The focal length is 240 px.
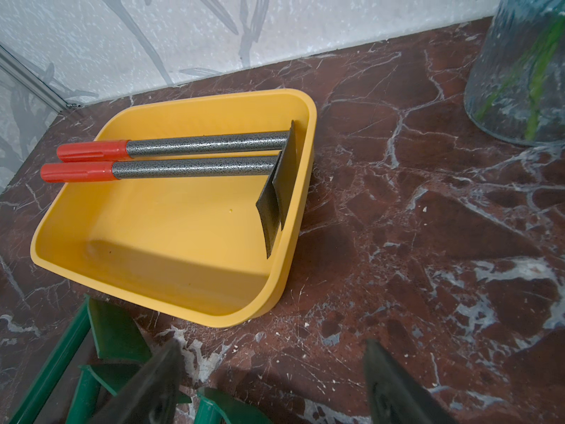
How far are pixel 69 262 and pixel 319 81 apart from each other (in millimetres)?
434

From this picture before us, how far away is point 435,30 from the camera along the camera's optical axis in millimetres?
358

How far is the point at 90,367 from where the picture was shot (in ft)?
0.726

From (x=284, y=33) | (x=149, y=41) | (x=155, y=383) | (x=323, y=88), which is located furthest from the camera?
(x=149, y=41)

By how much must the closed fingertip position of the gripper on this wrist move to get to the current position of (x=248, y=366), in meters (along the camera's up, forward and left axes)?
(-0.089, 0.135, 0.030)

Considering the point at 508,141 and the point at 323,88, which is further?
the point at 323,88

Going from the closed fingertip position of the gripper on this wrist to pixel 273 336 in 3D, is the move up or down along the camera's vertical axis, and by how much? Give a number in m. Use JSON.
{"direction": "down", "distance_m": 0.064}

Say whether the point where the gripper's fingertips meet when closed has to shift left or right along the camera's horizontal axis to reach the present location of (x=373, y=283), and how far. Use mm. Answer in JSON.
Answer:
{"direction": "right", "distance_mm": 91}

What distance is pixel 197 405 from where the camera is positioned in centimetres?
22.6

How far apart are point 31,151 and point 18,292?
0.450m

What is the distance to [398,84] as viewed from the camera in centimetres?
33.3

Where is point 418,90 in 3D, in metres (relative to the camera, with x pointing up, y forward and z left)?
(0.147, 0.320, -0.176)

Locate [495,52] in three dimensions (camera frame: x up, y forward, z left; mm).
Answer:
(133, 225, -191)

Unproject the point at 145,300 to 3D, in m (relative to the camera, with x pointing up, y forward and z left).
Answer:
(-0.075, 0.208, 0.124)

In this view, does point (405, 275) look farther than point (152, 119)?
No

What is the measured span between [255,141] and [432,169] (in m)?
0.203

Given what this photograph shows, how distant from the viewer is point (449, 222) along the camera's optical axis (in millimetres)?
239

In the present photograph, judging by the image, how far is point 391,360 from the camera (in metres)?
0.080

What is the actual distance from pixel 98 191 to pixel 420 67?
0.505 m

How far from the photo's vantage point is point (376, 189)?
27.4 centimetres

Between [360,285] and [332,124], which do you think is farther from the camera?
[332,124]

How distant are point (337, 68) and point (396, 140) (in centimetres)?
16.5

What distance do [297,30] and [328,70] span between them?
108 millimetres

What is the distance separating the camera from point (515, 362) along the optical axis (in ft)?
0.606

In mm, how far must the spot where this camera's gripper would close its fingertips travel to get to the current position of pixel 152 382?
43

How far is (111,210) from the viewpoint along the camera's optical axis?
37.4 centimetres

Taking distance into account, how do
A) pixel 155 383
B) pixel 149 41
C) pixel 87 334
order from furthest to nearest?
1. pixel 149 41
2. pixel 87 334
3. pixel 155 383
